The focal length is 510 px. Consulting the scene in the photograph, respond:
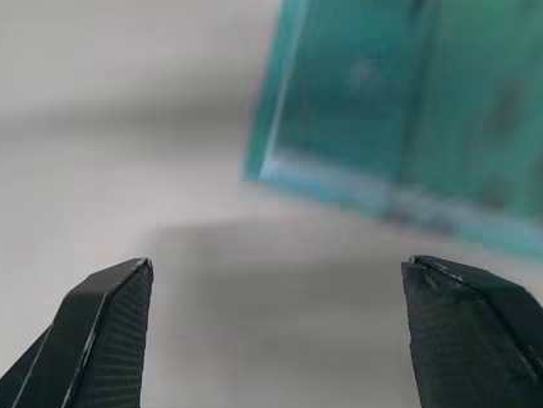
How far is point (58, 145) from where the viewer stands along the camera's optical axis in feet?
0.392

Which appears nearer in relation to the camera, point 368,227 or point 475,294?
point 475,294

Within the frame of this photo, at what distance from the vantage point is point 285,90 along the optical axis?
5.21 inches

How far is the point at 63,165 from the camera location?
0.391 feet

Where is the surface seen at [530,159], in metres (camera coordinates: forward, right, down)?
(0.134, 0.066, -0.011)

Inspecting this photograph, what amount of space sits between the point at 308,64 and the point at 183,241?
56 millimetres

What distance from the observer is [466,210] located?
135 millimetres

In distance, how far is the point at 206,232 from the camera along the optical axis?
124 millimetres

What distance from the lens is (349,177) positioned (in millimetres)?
133

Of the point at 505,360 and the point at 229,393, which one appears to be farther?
the point at 229,393

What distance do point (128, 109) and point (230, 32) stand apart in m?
0.033

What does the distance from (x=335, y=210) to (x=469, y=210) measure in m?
0.035

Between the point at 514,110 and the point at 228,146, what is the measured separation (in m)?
0.073

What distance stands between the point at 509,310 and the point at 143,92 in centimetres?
9.4

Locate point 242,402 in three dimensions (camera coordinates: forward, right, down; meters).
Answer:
(0.106, -0.006, 0.043)

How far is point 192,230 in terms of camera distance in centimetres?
12.3

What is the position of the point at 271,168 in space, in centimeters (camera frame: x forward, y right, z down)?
(13.0, 0.0, -0.9)

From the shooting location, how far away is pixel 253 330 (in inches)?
4.62

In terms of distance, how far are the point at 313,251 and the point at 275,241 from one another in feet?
0.033

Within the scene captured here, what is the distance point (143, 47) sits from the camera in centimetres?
12.6
